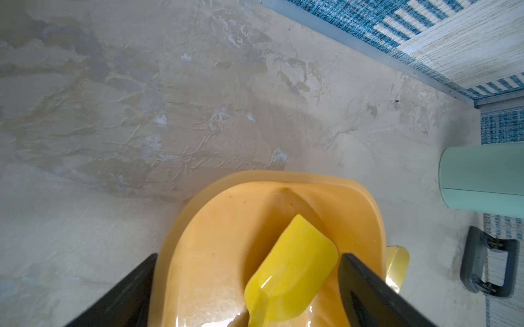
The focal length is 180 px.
[INFO] tool-frame planar TCP move to the yellow toy shovel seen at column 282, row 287: right 1.0 in and down 3.0 in
[INFO] the yellow toy shovel z-depth: 6.2 in
